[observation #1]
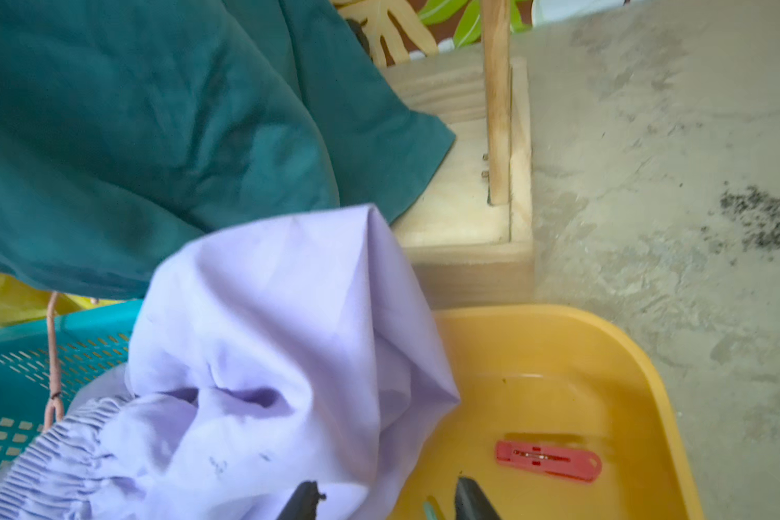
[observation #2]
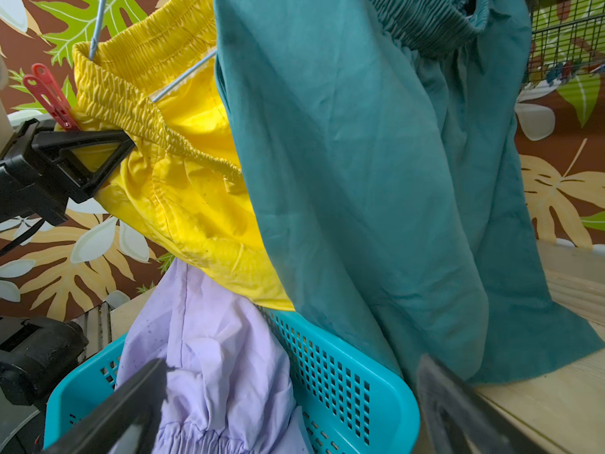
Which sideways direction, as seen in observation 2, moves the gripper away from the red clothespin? right
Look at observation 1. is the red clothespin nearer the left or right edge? right
